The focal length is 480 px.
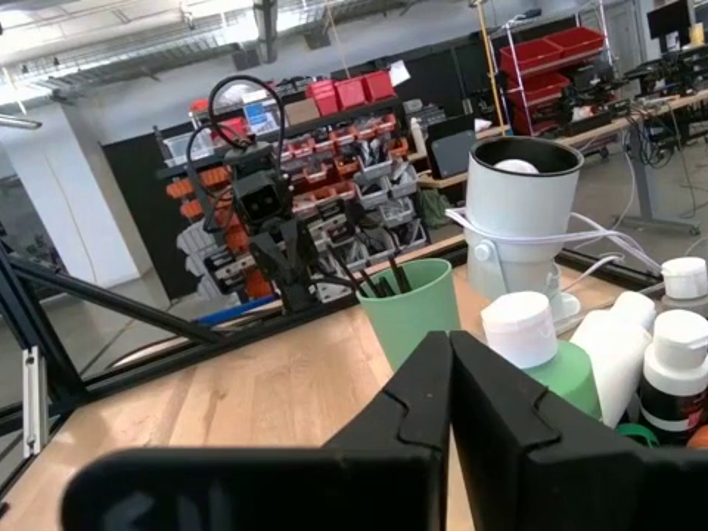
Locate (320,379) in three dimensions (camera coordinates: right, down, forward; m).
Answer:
(-0.037, 0.132, 0.561)

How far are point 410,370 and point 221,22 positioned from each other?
16.631 feet

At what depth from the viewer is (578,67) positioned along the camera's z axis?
14.293 feet

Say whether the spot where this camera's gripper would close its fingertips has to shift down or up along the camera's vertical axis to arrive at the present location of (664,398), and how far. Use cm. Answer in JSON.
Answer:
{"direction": "down", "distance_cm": 5.8}

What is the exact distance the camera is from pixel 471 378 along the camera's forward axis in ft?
0.26

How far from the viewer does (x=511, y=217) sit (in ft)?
1.44

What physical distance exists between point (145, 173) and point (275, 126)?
6.037 ft

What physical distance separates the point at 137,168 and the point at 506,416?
4.04m

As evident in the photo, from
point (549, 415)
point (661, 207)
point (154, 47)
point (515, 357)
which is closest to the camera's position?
point (549, 415)

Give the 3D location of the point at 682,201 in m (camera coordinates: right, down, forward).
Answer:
(2.243, -0.439, 3.075)

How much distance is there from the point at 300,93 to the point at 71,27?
286.7 centimetres

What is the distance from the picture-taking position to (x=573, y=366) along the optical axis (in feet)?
0.61

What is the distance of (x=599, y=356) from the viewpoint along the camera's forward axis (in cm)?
27.5

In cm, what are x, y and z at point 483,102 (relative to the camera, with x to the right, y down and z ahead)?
(127.8, -160.9, 464.7)

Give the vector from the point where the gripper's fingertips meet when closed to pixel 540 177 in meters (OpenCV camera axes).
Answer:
(0.144, -0.097, 0.304)

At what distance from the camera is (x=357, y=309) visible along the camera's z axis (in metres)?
0.75

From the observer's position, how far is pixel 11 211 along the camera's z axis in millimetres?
4690

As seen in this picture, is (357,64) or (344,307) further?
(357,64)

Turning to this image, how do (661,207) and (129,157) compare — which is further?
(129,157)

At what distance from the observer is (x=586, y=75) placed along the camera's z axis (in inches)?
163.40

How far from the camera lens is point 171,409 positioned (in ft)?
2.03

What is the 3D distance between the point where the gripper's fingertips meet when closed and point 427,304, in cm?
28.1

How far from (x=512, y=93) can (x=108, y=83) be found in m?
3.81

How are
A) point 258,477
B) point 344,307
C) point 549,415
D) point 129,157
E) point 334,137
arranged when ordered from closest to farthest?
point 258,477 < point 549,415 < point 344,307 < point 334,137 < point 129,157

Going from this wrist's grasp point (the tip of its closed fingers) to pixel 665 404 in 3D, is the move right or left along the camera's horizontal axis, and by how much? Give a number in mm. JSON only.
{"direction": "right", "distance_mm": 159}

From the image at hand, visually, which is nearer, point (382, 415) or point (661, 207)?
point (382, 415)

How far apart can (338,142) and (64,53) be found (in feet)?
11.08
